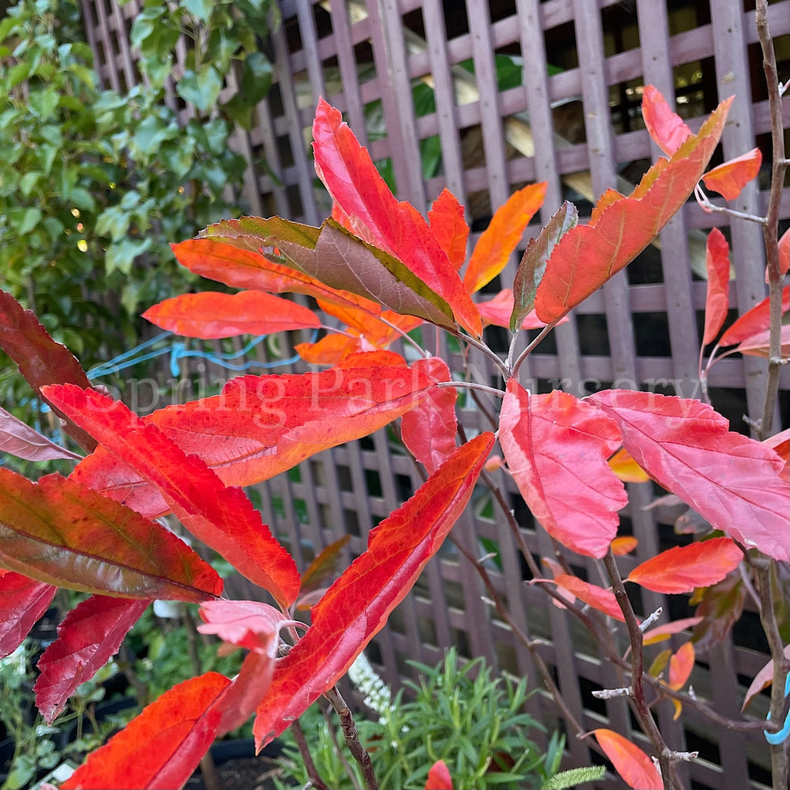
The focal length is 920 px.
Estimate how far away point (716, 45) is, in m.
0.663
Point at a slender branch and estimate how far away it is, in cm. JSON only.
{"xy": [724, 208], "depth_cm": 45.5}
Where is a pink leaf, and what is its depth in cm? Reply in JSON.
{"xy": [564, 467], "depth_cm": 25.4}
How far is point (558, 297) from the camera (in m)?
0.284
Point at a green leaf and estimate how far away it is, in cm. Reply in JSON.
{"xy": [538, 262], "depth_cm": 30.8}
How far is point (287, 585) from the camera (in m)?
0.279
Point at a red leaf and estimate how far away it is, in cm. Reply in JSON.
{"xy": [265, 426], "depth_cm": 28.0}
